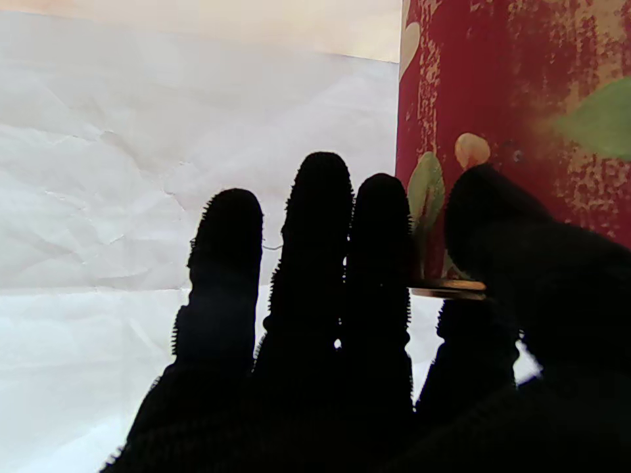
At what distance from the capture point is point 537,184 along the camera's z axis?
9.4cm

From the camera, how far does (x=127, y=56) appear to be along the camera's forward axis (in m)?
0.316

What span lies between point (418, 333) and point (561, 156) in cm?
33.0

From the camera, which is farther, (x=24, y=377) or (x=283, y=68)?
(x=283, y=68)

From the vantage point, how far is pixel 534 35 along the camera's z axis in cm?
10.2

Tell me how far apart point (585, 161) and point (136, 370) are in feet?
1.101

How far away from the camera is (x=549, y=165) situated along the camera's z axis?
0.095m

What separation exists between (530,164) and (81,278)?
327mm

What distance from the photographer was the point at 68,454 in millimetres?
286

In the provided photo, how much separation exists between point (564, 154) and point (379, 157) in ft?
1.078

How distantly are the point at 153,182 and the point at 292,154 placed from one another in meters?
0.137

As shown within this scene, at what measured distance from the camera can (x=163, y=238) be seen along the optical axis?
0.324 metres

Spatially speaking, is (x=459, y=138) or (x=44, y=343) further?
(x=44, y=343)

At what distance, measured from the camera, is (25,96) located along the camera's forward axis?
29.6 centimetres

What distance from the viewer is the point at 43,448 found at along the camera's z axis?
11.05 inches

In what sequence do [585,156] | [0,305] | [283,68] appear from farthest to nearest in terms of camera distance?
[283,68]
[0,305]
[585,156]

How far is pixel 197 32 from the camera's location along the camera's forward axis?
0.967ft

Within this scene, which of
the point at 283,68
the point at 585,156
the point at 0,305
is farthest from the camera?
the point at 283,68

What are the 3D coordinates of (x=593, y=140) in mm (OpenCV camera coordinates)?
(77, -26, 94)

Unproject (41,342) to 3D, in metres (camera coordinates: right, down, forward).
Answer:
(-0.212, 0.082, 0.287)

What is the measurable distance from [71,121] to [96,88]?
0.035 meters

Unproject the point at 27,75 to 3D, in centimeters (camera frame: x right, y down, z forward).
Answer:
(-23.3, -13.0, 29.7)

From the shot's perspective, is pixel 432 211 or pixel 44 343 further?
pixel 44 343
